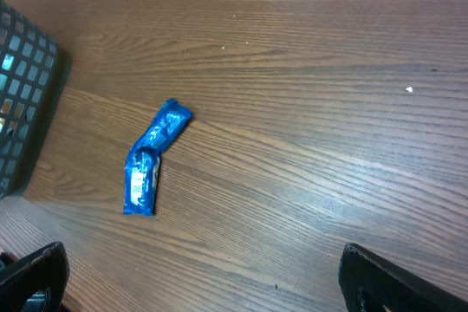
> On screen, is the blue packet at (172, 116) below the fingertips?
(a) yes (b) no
(b) no
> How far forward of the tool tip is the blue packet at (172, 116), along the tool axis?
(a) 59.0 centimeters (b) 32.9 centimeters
(b) 32.9 centimeters
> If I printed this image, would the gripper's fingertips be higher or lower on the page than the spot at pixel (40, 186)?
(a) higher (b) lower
(b) lower
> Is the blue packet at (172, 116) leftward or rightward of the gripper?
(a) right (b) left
(b) left
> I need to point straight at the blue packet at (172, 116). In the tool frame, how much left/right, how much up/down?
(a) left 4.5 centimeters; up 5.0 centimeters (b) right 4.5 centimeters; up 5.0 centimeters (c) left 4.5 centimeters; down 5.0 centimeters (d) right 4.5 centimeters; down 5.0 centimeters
(c) left 4.5 centimeters; down 5.0 centimeters
